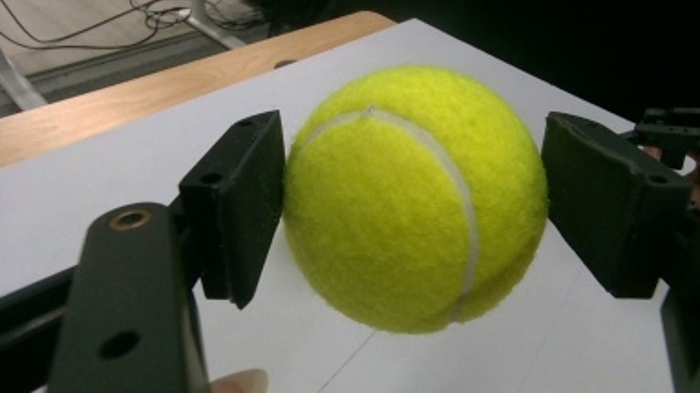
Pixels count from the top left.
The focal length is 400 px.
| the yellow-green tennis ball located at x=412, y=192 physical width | 0.066 m. |
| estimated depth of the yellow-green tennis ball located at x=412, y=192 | 0.084 m. |
